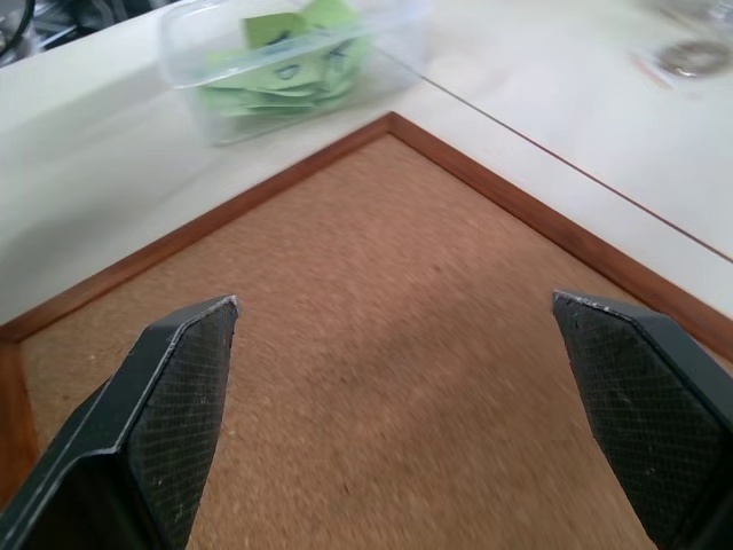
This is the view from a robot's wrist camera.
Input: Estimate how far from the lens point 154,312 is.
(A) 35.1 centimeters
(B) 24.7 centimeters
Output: (B) 24.7 centimeters
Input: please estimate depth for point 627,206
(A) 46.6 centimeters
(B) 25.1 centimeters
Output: (B) 25.1 centimeters
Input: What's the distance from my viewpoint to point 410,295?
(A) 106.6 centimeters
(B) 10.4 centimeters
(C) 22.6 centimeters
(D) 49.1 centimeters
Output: (C) 22.6 centimeters
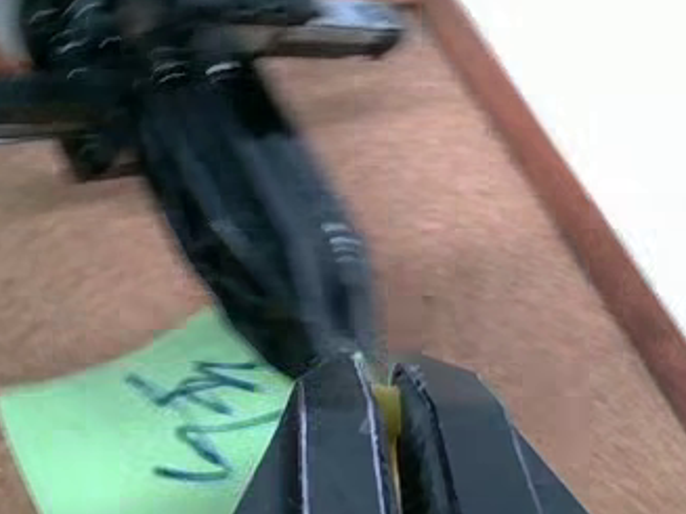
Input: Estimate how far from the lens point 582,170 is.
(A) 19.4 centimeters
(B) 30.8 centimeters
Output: (B) 30.8 centimeters
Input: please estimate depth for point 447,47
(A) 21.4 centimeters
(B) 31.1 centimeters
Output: (B) 31.1 centimeters
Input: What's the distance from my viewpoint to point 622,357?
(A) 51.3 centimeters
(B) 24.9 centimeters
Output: (B) 24.9 centimeters
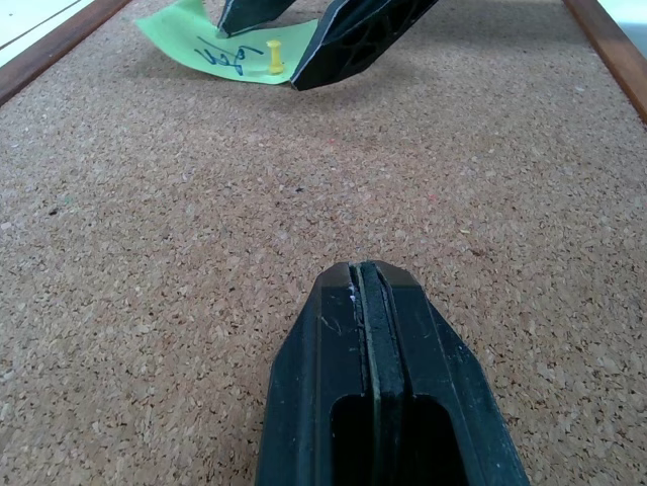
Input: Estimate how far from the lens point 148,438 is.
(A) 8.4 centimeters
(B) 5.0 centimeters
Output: (A) 8.4 centimeters
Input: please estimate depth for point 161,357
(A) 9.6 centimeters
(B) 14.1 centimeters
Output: (A) 9.6 centimeters
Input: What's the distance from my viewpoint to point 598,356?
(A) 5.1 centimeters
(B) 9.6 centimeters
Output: (B) 9.6 centimeters
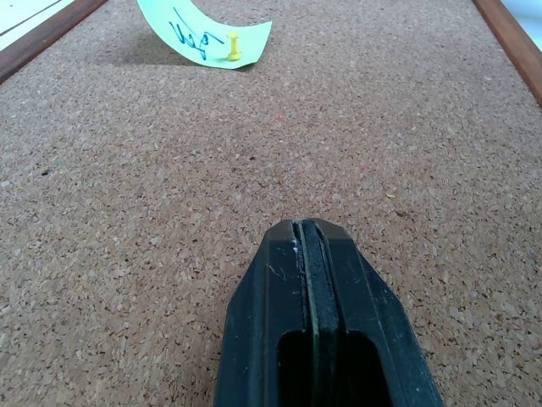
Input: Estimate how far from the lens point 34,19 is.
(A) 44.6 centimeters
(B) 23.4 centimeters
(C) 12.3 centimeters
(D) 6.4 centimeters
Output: (B) 23.4 centimeters
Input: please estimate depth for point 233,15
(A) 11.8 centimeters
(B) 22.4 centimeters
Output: (B) 22.4 centimeters
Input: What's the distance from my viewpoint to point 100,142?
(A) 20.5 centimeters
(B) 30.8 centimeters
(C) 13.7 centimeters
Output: (C) 13.7 centimeters
